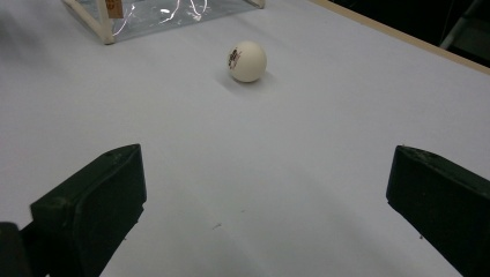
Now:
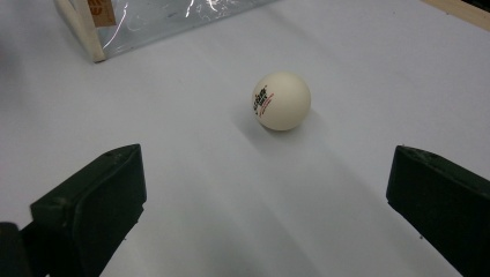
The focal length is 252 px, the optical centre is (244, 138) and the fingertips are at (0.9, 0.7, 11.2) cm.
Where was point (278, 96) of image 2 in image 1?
[244, 53]
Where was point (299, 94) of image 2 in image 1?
[258, 53]
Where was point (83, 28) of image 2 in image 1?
[96, 19]
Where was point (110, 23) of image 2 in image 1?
[118, 16]
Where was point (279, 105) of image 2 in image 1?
[245, 60]
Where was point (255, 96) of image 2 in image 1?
[230, 55]
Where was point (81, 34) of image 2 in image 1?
[92, 24]
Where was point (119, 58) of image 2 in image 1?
[125, 42]
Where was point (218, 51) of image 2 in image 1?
[201, 39]
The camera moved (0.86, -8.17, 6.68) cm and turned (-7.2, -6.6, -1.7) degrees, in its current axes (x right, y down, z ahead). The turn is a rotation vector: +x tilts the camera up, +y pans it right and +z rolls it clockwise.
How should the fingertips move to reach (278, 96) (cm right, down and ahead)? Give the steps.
Match in image 1: (244, 53)
Lens distortion: small
Corrected for the turn = (244, 53) rotated by (7.2, 6.6, 1.7) degrees = (277, 16)
Shift in y = 16 − 96 = -80 px
Pixels from centre = 16 − 138 = -122 px
Depth = (focal length × move down − pixels from centre × move ahead) / shift = (252 × (-8.17) − (-122) × 6.68) / (-80) = (-2058.84 − (-814.96)) / (-80) = -1243.88 / (-80) = 15.5 cm
Right of the camera = (x − centre x) × depth / focal length = (278 − 244) × 15.5 / 252 = 2.1 cm
Down from the camera = (y − centre y) × depth / focal length = (96 − 138) × 15.5 / 252 = -2.6 cm
From the fingertips = (right, down, depth) − fingertips = (2.1, -2.6, 15.5) − (0.9, 0.7, 11.2) = (1.2, -3.3, 4.3) cm
Between the fingers? no
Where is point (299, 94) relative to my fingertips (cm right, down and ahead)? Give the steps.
Match in image 1: (258, 53)
Lens distortion: small
Corrected for the turn = (258, 53) rotated by (7.2, 6.6, 1.7) degrees = (292, 15)
Shift in y = 15 − 94 = -79 px
Pixels from centre = 15 − 138 = -123 px
Depth = (focal length × move down − pixels from centre × move ahead) / shift = (252 × (-8.17) − (-123) × 6.68) / (-79) = (-2058.84 − (-821.64)) / (-79) = -1237.2 / (-79) = 15.7 cm
Right of the camera = (x − centre x) × depth / focal length = (299 − 244) × 15.7 / 252 = 3.4 cm
Down from the camera = (y − centre y) × depth / focal length = (94 − 138) × 15.7 / 252 = -2.7 cm
From the fingertips = (right, down, depth) − fingertips = (3.4, -2.7, 15.7) − (0.9, 0.7, 11.2) = (2.5, -3.4, 4.5) cm
Between the fingers? no
